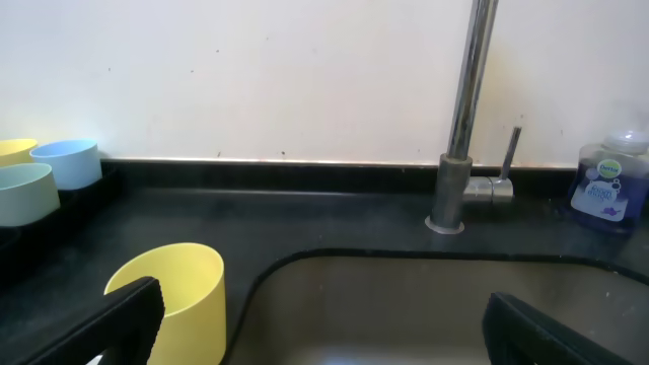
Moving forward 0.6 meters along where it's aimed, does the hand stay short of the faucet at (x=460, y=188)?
nope
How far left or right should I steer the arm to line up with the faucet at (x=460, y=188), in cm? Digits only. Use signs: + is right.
15.9
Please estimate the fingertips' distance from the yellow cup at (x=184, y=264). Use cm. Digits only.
19.9
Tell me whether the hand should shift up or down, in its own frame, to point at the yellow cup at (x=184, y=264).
down
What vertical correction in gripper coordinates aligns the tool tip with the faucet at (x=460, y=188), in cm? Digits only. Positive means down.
11.3
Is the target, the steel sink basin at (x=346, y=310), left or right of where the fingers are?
right
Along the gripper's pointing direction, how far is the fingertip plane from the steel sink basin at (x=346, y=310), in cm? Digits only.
20.7
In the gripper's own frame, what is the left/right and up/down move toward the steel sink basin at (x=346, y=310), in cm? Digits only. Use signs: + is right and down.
[2.4, 24.0]
